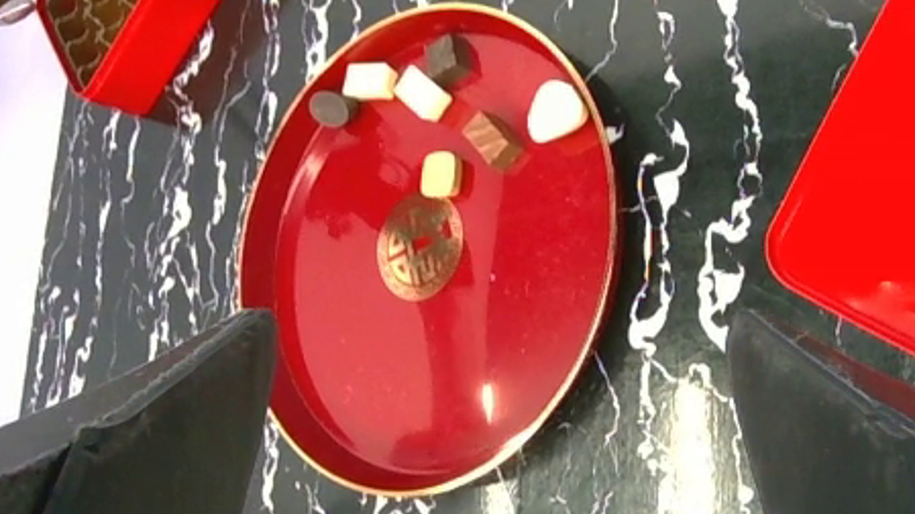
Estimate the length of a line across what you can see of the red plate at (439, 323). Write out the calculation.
Real size: about 29.8 cm
Edges: (428, 7), (428, 492)
Size in pixels = 492 - 7 = 485 px
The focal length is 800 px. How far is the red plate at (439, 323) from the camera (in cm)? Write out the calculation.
Distance = focal length * real size / size in pixels = 800 * 29.8 / 485 = 49.2 cm
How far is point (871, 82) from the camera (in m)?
0.366
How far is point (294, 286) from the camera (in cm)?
57.2
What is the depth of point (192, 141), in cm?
68.5
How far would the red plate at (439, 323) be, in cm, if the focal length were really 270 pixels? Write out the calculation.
Distance = focal length * real size / size in pixels = 270 * 29.8 / 485 = 16.6 cm
